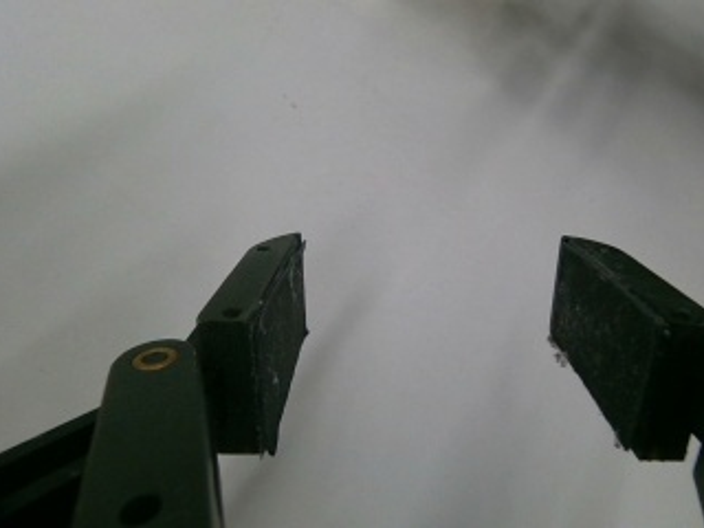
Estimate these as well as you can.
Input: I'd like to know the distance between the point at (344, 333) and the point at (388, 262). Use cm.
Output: around 3.2 cm
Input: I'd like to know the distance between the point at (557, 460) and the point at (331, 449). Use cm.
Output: around 7.8 cm
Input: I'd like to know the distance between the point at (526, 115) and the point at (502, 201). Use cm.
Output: around 5.9 cm
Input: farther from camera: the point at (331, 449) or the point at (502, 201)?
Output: the point at (502, 201)
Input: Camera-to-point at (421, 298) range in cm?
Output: around 17.2 cm
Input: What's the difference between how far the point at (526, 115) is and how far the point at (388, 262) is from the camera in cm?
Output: around 5.5 cm
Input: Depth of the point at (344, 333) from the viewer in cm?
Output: around 15.9 cm
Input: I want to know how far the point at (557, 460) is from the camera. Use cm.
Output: around 15.7 cm
